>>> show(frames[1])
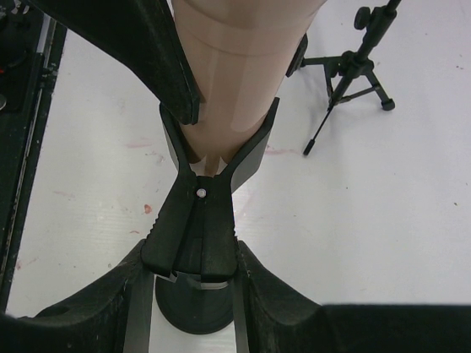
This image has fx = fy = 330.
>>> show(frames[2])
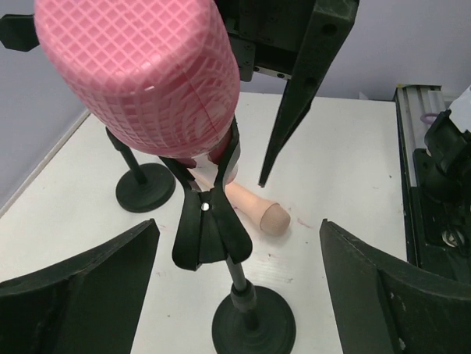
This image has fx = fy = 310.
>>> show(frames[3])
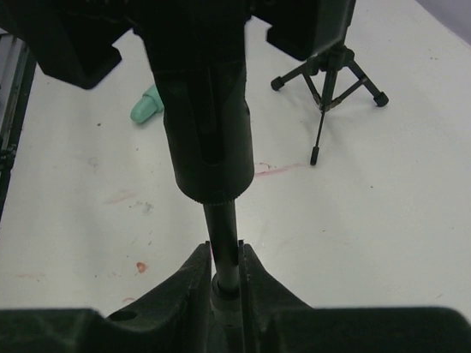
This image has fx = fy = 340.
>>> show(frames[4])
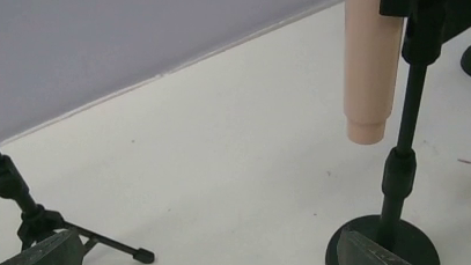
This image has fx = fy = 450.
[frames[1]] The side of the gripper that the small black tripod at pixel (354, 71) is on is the right.
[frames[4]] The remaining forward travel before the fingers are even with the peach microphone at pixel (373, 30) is 0.143 m.
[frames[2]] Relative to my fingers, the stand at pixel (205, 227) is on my left.
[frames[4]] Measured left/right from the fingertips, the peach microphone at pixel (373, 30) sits 0.086 m to the right.
